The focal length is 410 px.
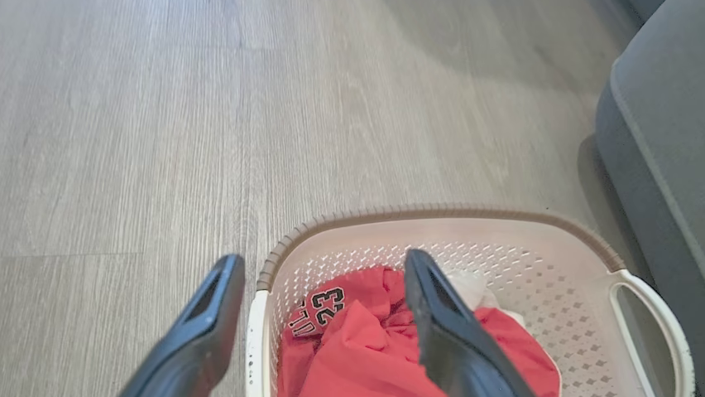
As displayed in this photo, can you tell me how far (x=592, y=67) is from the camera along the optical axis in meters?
0.716

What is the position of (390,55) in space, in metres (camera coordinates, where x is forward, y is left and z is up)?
(0.638, -0.059, 0.225)

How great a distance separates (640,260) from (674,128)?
7.31 inches

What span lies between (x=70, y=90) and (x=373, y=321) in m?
0.483

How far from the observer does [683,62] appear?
0.417m

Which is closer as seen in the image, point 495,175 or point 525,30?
point 495,175

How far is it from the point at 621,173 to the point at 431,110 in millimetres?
254

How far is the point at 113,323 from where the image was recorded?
1.245 ft

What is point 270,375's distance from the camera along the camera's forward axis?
269mm

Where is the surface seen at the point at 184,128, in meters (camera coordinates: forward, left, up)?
(0.506, 0.216, 0.091)

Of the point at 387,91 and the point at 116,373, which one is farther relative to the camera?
the point at 387,91

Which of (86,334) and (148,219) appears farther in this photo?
(148,219)

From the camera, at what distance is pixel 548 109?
2.105ft

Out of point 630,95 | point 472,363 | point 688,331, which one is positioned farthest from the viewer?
point 630,95

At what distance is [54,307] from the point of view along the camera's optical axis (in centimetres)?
37.7

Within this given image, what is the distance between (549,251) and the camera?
1.188 feet

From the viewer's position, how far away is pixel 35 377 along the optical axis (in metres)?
0.344

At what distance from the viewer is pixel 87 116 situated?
489 mm

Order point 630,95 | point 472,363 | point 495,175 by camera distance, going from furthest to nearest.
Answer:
point 495,175 > point 630,95 > point 472,363

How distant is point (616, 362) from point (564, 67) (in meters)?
0.539

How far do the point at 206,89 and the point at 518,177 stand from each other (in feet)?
1.459

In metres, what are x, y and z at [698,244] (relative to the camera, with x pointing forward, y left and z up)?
(0.398, -0.342, -0.045)

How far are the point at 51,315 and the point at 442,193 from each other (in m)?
0.457
